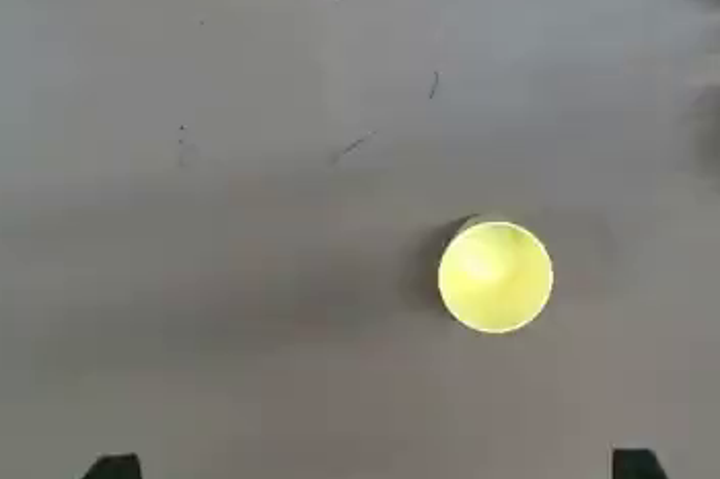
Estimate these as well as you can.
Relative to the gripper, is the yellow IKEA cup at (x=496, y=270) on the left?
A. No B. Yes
A
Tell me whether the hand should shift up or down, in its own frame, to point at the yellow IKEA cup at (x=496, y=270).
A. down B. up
A
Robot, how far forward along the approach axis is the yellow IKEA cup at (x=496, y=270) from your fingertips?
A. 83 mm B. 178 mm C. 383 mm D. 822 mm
C
